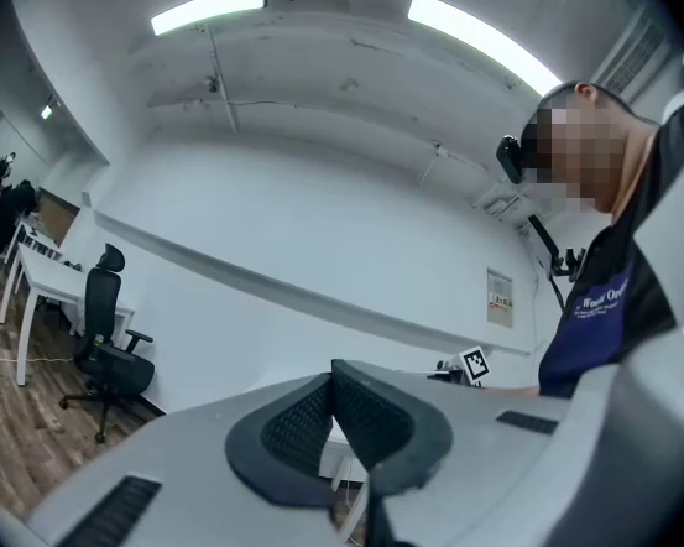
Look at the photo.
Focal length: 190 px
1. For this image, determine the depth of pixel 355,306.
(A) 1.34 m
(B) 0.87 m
A
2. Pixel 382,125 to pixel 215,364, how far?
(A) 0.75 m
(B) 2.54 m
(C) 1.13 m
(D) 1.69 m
B
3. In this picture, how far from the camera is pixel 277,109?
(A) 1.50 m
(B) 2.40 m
A
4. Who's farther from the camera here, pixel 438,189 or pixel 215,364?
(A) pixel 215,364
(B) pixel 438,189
B
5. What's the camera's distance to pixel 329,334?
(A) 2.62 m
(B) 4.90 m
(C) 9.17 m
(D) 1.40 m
D
